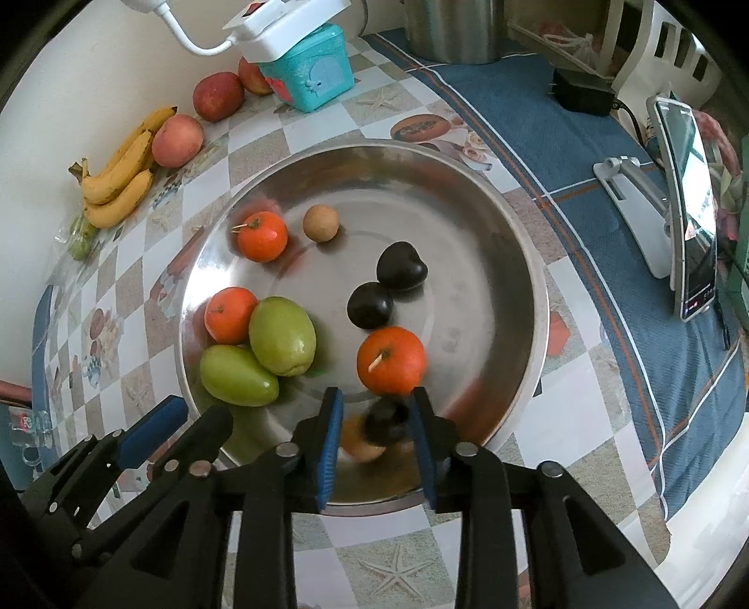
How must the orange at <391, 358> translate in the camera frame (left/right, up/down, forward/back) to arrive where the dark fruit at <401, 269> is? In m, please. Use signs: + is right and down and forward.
(+0.007, -0.046, +0.017)

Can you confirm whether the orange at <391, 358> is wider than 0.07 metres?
no

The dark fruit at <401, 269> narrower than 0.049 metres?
yes

